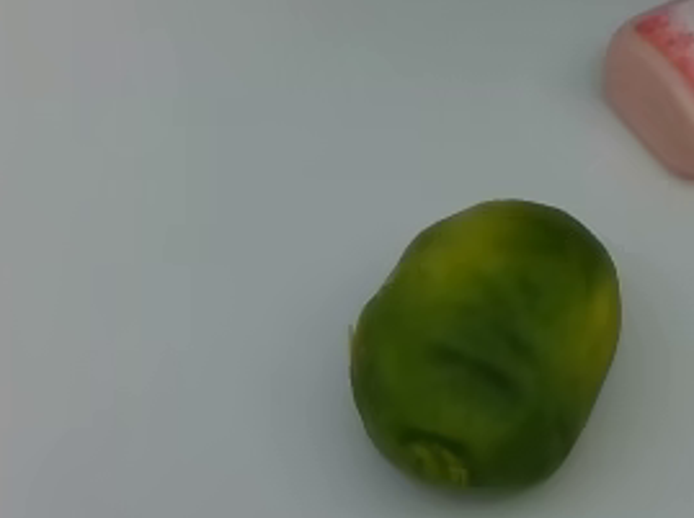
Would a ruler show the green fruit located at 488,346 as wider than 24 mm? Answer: yes
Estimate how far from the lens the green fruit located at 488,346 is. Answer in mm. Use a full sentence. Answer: From the look of it, the green fruit located at 488,346 is 357 mm from the camera.
